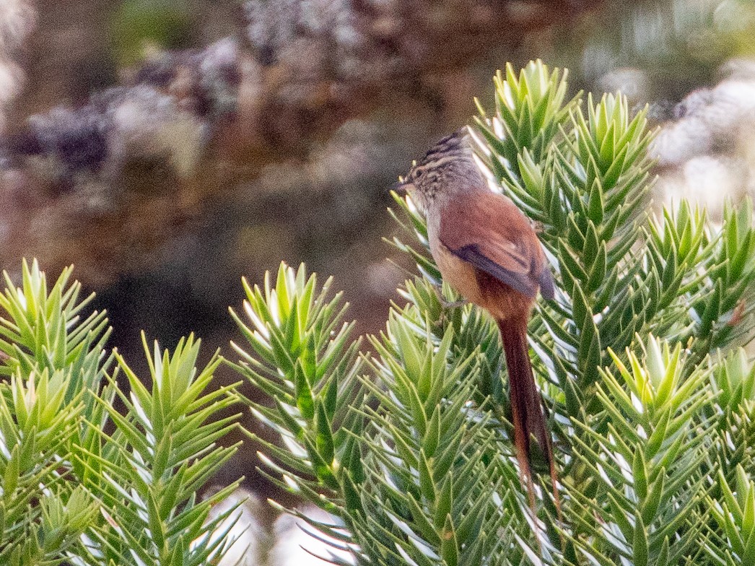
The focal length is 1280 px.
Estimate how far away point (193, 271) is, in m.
0.627
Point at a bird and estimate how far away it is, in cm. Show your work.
Pixel: (489, 273)
Edges: (445, 137), (557, 509)
Apparent size = √((557 − 445)² + (509 − 137)²) = 388 px
True size ≈ 14.5 cm
Depth = focal length × true size ÷ apparent size = 1280 × 14.5 ÷ 388 = 47.8 cm
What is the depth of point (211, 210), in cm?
64.3
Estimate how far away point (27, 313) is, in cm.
34.1
